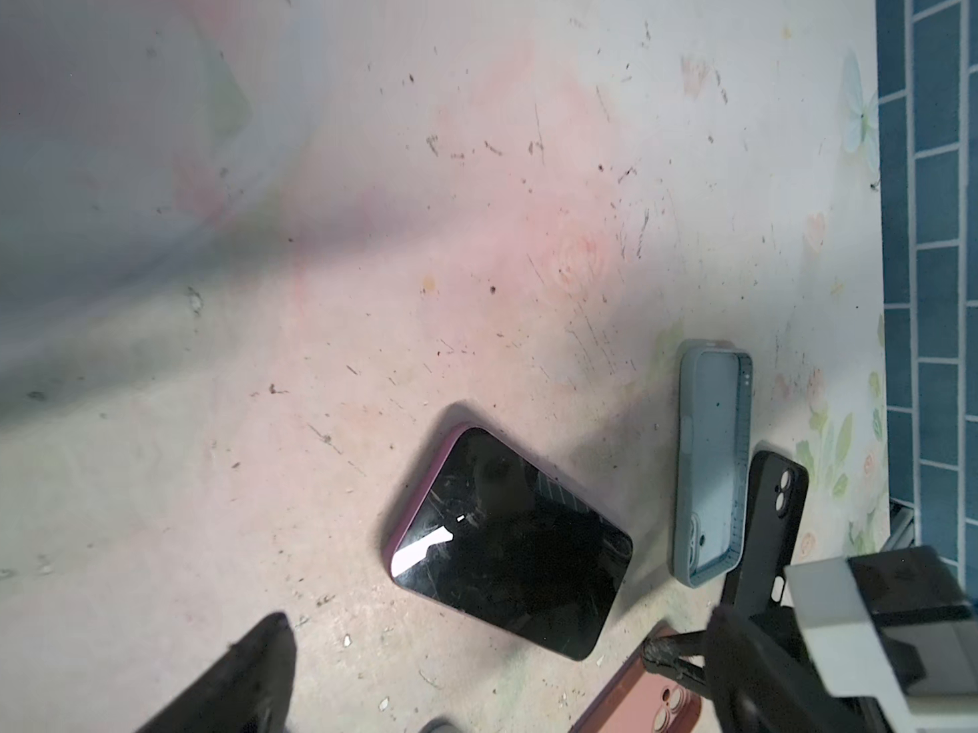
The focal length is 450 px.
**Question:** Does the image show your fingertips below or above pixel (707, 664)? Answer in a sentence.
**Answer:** In the image, the fingertips are above pixel (707, 664).

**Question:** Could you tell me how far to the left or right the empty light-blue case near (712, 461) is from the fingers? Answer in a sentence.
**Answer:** The side-to-side move that centers the gripper on the empty light-blue case near (712, 461) is 15.7 centimeters to the right.

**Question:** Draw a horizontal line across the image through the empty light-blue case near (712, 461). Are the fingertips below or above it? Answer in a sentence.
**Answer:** The fingertips appear below the empty light-blue case near (712, 461) in the image.

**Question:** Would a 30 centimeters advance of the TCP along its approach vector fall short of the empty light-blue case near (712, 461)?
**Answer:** no

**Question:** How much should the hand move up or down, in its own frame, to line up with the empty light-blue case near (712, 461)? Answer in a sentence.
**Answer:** The up/down offset of the empty light-blue case near (712, 461) from the tool axis, in the gripper's own frame, is 11.1 centimeters down.

